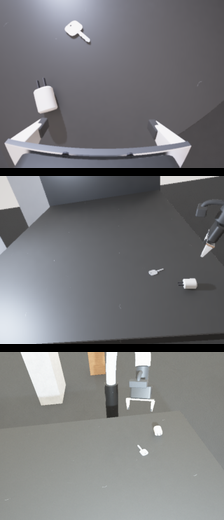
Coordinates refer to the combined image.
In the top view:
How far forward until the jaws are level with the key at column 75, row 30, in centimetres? Approx. 14.0 cm.
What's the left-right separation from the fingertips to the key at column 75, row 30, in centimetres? Looks like 4.1 cm left.
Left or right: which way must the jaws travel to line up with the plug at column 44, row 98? Left, as far as I can tell.
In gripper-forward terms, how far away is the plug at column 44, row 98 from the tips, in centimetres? I'd say 7.4 cm.
